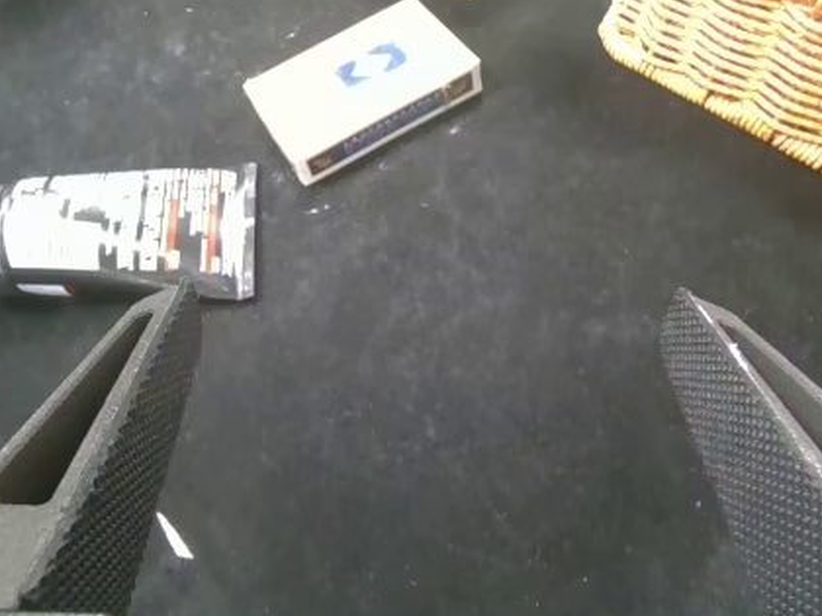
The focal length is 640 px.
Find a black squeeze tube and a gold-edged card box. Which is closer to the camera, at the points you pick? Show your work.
Black squeeze tube: pixel (94, 235), depth ≈ 26.1 cm
Gold-edged card box: pixel (361, 88), depth ≈ 28.9 cm
Compare the depths: 26.1 < 28.9
Answer: black squeeze tube
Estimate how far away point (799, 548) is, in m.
0.083
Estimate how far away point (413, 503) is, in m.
0.218
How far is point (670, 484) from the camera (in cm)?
20.6
